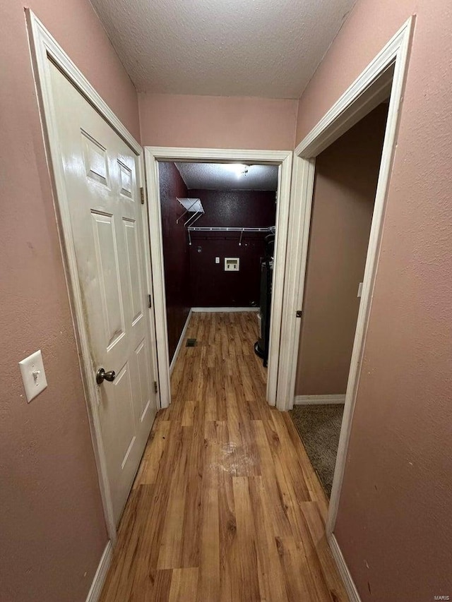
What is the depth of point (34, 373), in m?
0.656
